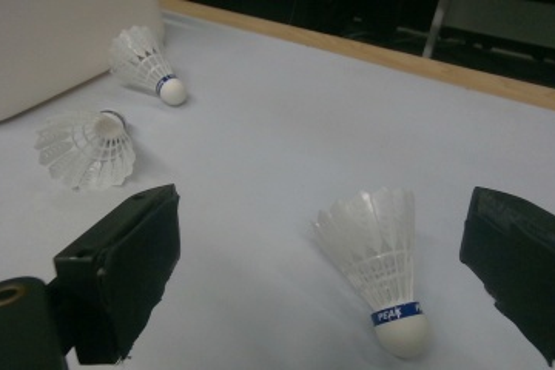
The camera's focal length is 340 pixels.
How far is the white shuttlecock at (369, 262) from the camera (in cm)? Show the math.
True size: about 7.6 cm
Edge pixels: (361, 193), (379, 341)
Apparent size = sqrt((379 - 361)^2 + (341 - 193)^2) = 149 px
Distance = focal length * true size / apparent size = 340 * 7.6 / 149 = 17.3 cm
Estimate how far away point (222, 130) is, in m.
0.310
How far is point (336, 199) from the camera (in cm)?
25.3
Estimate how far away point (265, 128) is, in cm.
31.3
